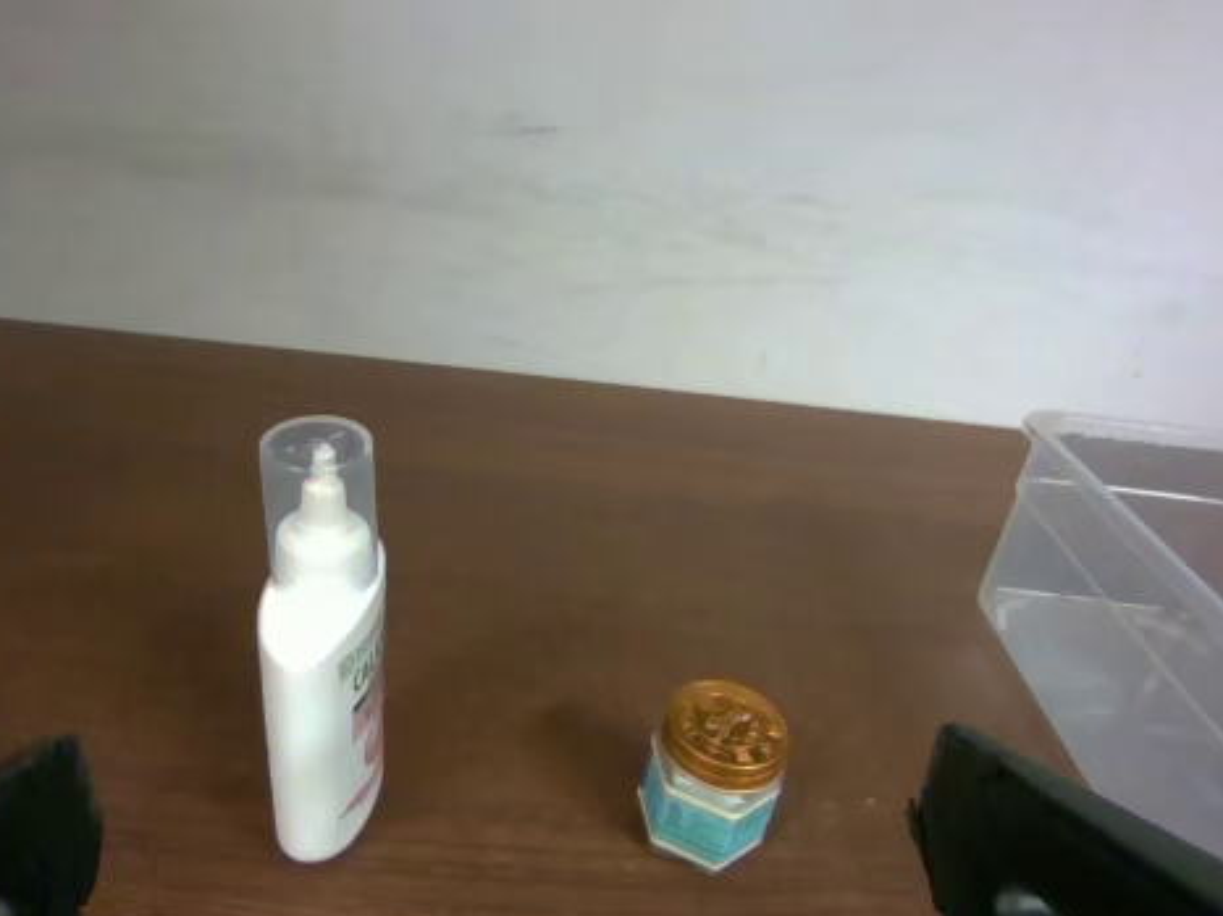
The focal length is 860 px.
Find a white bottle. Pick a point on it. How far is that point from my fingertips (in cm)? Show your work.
Where the fingertips would meet: pixel (510, 776), depth ≈ 9.5 cm
White bottle: pixel (324, 591), depth ≈ 22.6 cm
Ahead = object depth - fingertip depth = 22.6 - 9.5 = 13.1 cm
Right of the fingertips ≈ -5.1 cm
Down from the fingertips ≈ -0.3 cm
Total distance = sqrt(ahead^2 + right^2 + down^2) = sqrt(13.1^2 + (-5.1)^2 + (-0.3)^2) = 14.1 cm
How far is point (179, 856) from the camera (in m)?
0.268
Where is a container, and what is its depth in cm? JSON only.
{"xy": [1171, 586], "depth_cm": 29.4}
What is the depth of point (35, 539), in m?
0.405
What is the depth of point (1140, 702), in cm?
30.8
